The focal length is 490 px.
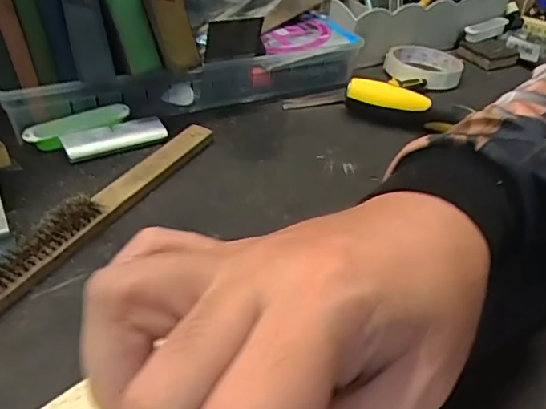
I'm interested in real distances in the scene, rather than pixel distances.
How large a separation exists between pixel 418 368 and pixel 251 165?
277 millimetres

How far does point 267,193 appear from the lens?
372mm

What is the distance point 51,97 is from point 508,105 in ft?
1.081

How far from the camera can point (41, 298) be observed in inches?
11.30

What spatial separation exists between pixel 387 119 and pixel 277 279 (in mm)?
360

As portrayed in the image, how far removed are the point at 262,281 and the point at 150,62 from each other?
12.08 inches

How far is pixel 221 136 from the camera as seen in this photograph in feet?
1.435

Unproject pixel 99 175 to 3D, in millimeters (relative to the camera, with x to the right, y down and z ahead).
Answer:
(-131, -21, 384)

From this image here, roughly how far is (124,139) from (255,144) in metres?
0.106

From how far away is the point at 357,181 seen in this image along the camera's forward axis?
404 mm

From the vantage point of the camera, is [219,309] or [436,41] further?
[436,41]

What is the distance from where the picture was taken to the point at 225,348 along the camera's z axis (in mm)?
128

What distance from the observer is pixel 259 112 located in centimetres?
48.0

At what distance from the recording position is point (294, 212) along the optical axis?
362mm

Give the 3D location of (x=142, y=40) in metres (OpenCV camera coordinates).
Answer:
(-0.100, -0.125, 0.394)

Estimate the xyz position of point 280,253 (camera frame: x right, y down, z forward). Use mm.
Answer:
(2, 15, 151)

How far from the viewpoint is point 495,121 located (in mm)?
262

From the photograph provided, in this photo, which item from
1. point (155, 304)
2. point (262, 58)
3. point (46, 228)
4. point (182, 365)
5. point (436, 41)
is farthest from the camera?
point (436, 41)

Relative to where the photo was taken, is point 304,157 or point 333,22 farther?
point 333,22

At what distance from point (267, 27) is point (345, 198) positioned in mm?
231

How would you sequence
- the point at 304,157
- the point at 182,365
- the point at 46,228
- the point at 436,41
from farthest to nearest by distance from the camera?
the point at 436,41 > the point at 304,157 > the point at 46,228 > the point at 182,365

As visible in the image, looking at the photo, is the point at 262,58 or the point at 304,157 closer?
the point at 304,157

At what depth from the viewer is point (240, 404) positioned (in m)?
0.116
